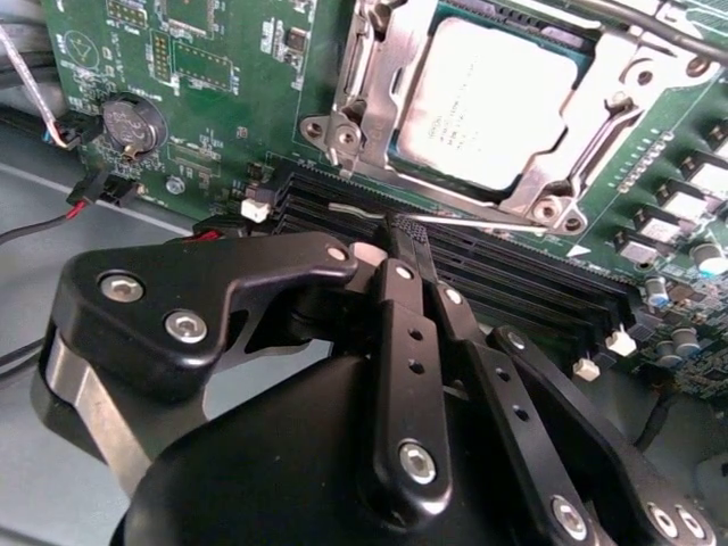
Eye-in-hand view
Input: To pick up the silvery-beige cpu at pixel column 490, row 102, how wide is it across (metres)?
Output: Approximately 0.044 metres
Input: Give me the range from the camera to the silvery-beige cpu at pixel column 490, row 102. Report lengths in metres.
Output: Approximately 0.125 metres
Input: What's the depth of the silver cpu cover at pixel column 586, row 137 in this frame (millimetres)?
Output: Approximately 127 millimetres
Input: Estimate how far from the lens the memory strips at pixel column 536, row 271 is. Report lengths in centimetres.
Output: Approximately 16.9 centimetres
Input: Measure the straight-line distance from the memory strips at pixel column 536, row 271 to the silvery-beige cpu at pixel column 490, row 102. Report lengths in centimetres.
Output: Approximately 7.1 centimetres
